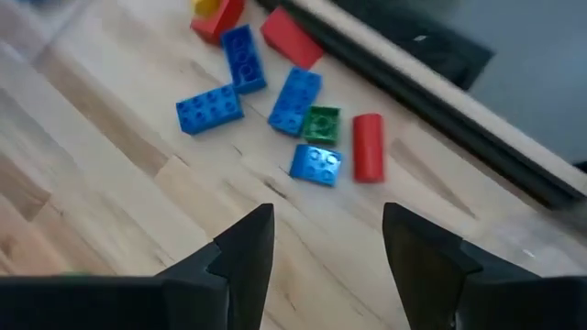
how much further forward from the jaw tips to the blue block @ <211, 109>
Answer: About 20.5 centimetres
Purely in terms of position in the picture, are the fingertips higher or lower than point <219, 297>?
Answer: Higher
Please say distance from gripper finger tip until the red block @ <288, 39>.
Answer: About 24.5 centimetres
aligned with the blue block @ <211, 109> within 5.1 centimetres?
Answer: No
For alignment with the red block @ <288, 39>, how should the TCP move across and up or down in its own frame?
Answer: Left 2.1 centimetres; up 7.0 centimetres
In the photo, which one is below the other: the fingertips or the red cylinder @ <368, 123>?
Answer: The fingertips
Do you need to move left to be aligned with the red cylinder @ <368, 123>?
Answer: No
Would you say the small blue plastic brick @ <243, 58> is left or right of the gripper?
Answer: Left
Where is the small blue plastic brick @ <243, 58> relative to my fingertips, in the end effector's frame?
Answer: Left 6.7 centimetres; up 5.3 centimetres; forward 23.0 centimetres
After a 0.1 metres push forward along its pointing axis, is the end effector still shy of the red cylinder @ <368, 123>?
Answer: Yes
